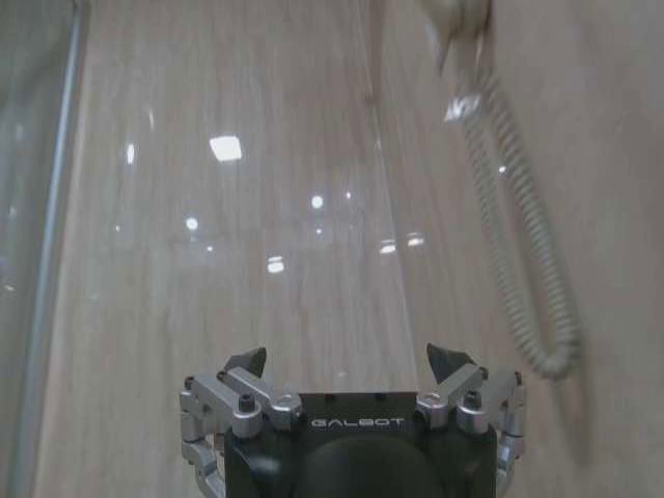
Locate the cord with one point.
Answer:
[525,260]

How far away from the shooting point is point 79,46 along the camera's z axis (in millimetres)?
1013

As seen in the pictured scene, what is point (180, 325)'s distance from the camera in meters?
0.763

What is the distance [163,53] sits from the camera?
99.2 cm

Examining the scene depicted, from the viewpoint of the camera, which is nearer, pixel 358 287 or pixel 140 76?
pixel 358 287

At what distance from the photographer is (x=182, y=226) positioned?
828mm

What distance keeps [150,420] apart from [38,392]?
28.2cm

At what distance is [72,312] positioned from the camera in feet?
2.602

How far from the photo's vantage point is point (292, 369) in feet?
2.387

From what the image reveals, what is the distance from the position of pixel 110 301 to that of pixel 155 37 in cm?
62.0

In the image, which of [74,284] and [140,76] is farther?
[140,76]

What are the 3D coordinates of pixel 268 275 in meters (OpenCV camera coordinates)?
(-0.159, 0.035, 0.779)

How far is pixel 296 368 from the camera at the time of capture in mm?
727

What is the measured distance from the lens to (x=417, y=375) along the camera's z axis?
730 millimetres

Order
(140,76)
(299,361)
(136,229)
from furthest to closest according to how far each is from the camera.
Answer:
(140,76), (136,229), (299,361)

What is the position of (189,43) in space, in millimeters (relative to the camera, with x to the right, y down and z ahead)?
(-441, -477, 996)

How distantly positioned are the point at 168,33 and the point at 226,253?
0.599 meters

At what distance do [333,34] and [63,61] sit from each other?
0.807 m
